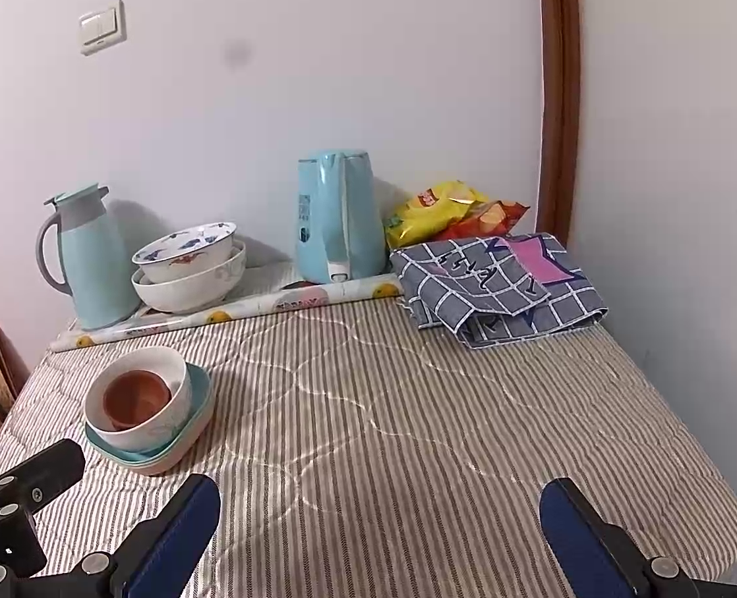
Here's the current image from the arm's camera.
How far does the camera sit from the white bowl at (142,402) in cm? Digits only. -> 35.6
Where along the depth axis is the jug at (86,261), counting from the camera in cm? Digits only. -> 54.5
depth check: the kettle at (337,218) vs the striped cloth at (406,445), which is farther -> kettle
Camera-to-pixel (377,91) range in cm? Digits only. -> 64.6
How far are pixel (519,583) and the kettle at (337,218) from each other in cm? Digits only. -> 45.6
